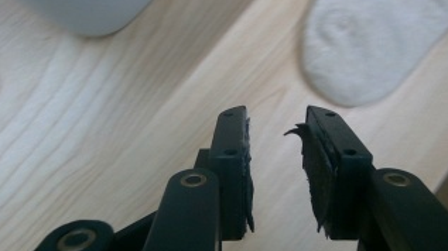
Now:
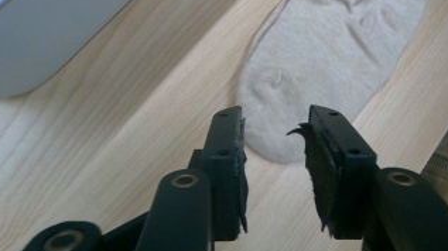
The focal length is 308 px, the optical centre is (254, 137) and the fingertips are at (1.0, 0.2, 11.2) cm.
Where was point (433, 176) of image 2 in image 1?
out of view
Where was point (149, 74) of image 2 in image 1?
[219, 18]
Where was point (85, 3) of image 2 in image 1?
out of view
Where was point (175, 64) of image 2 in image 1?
[244, 8]
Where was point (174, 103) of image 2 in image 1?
[242, 47]
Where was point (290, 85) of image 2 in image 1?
[356, 28]
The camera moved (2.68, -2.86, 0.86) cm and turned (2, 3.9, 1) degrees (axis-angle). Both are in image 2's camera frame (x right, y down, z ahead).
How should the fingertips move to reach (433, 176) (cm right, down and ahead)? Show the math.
In image 1: out of view, so can't triangulate
Estimated depth ≈ 25.7 cm
Right of the camera ≈ 15.0 cm
Down from the camera ≈ 3.4 cm
Offset = (right, down, depth) − fingertips = (15.0, 3.4, 25.7) − (1.0, 0.2, 11.2) = (14.0, 3.2, 14.5) cm
Between the fingers? no
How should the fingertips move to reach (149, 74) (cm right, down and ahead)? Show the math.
In image 1: (219, 18)
Lens distortion: small
With the camera's turn undone = (219, 18) rotated by (-2, -3.9, -1) degrees = (196, 30)
Shift in x = 196 − 149 = 47 px
Pixels from centre = 196 − 254 = -58 px
Depth = (focal length × move right − pixels from centre × move ahead) ÷ shift = (308 × 2.68 − (-58) × 0.86) ÷ 47 = (825.44 − (-49.88)) ÷ 47 = 875.32 ÷ 47 = 18.6 cm
Right of the camera = (x − centre x) × depth ÷ focal length = (149 − 254) × 18.6 ÷ 308 = -6.3 cm
Down from the camera = (y − centre y) × depth ÷ focal length = (74 − 137) × 18.6 ÷ 308 = -3.8 cm
Offset = (right, down, depth) − fingertips = (-6.3, -3.8, 18.6) − (1.0, 0.2, 11.2) = (-7.3, -4.0, 7.4) cm
Between the fingers? no
